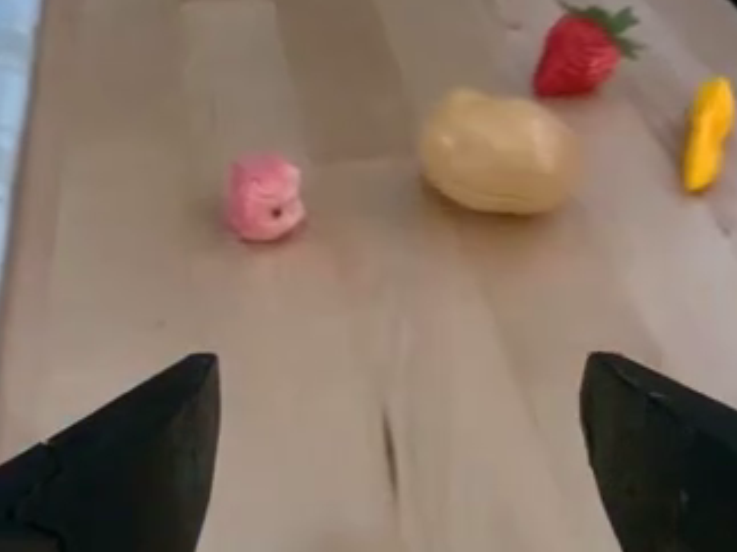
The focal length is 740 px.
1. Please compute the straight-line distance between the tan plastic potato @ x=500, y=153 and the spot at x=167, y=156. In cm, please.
12.5 cm.
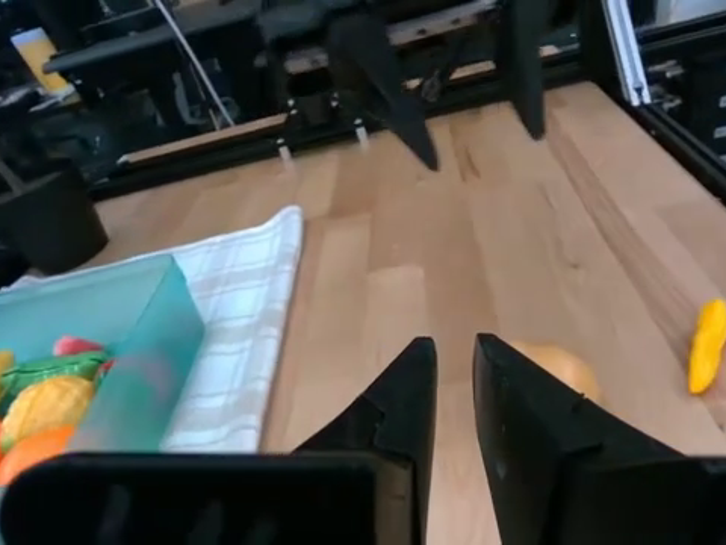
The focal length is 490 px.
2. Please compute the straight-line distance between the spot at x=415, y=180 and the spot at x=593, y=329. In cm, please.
27.4 cm.
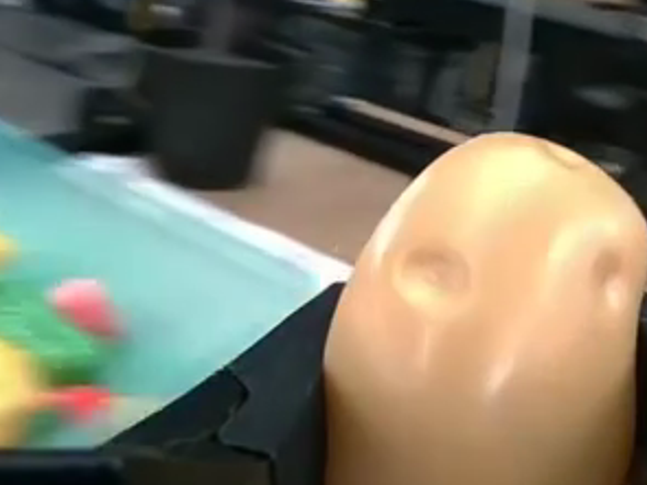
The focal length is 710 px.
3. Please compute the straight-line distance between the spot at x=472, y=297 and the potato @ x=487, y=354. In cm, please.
0.6 cm.
